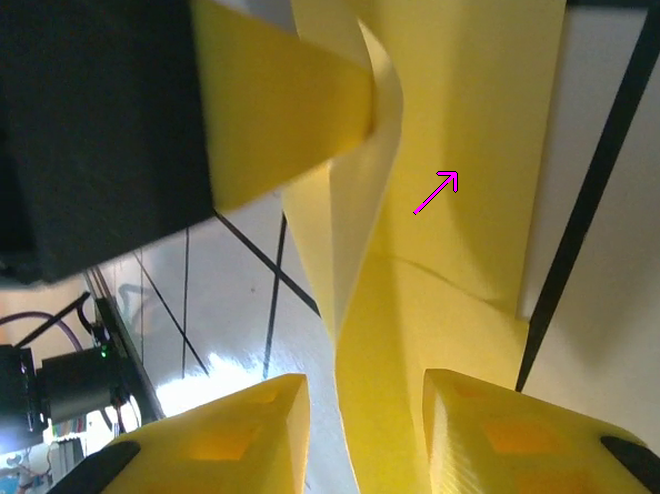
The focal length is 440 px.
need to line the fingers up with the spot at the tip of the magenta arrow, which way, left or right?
right

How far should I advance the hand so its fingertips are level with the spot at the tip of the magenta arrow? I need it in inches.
1.1 inches

